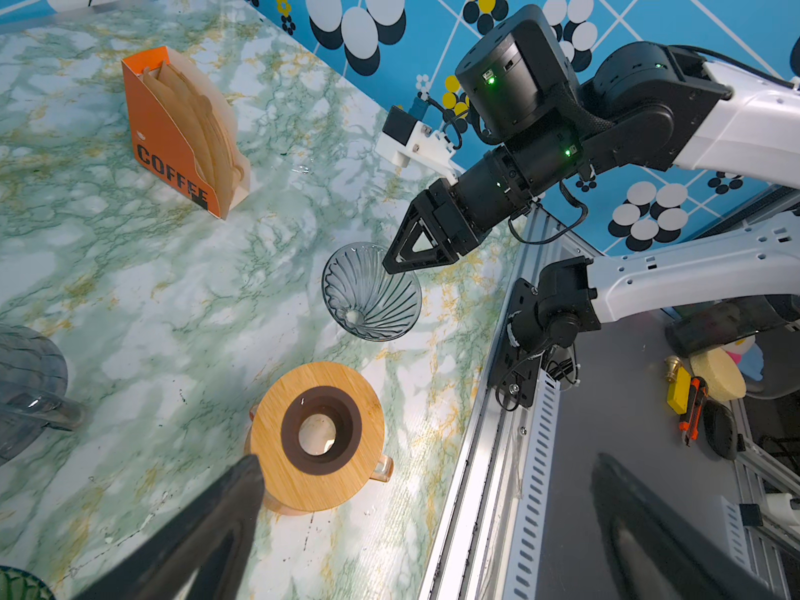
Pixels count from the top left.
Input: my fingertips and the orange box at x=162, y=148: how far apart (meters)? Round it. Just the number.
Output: 0.43
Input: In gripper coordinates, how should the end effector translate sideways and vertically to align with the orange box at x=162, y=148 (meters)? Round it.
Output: left: 0.28 / up: 0.04
